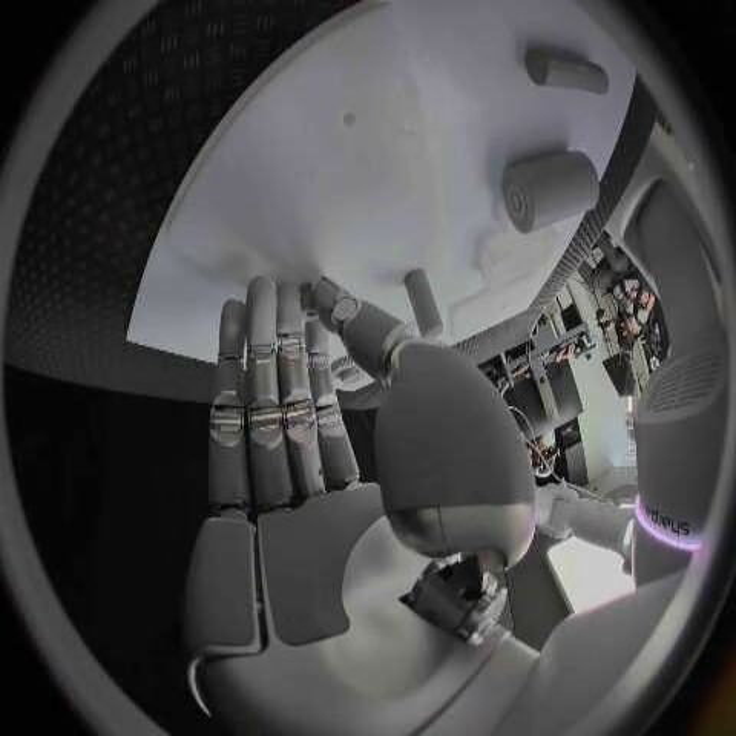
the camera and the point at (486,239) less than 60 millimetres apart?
No

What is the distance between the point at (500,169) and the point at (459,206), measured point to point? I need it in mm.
That's roughly 32 millimetres.

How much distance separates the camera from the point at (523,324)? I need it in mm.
It's 409 millimetres away.

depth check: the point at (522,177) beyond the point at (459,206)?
No

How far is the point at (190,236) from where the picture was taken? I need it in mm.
I'd say 63 millimetres.

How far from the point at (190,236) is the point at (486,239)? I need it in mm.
My estimate is 186 millimetres.

